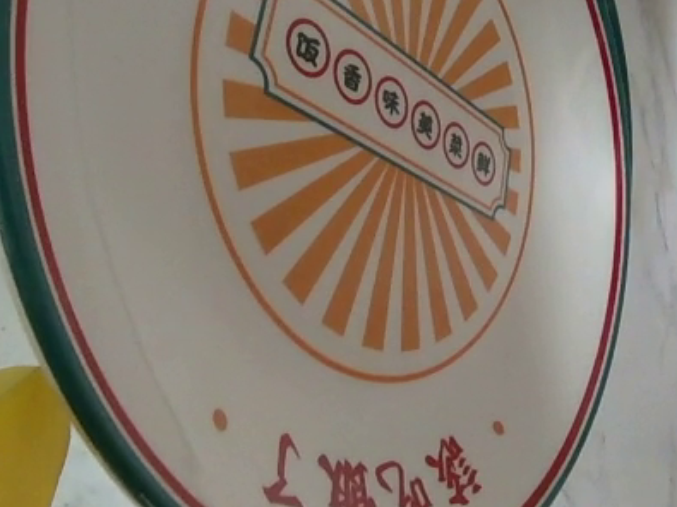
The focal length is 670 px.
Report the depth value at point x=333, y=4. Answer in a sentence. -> I'd estimate 15.5 cm.
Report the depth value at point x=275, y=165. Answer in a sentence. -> I'd estimate 14.0 cm.
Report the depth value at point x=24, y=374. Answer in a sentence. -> I'd estimate 9.1 cm.
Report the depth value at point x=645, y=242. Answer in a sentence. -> I'd estimate 29.8 cm.
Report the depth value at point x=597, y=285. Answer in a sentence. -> I'd estimate 21.0 cm.
